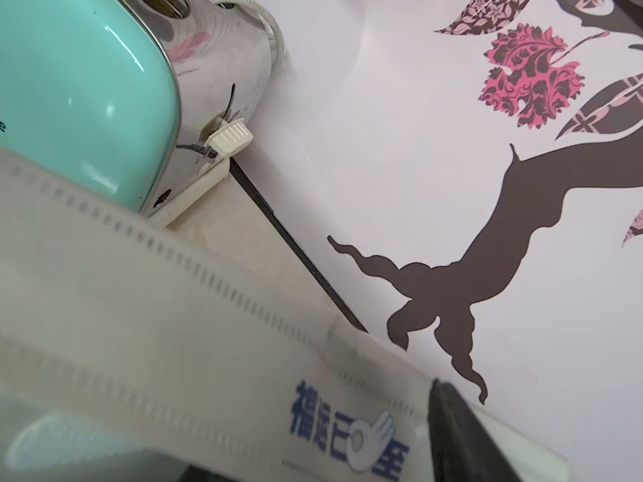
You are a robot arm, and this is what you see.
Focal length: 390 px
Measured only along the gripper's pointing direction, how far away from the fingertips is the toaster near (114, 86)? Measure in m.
0.186 metres
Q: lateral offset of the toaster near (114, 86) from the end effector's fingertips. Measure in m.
0.148 metres to the left
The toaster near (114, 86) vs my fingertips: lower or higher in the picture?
higher
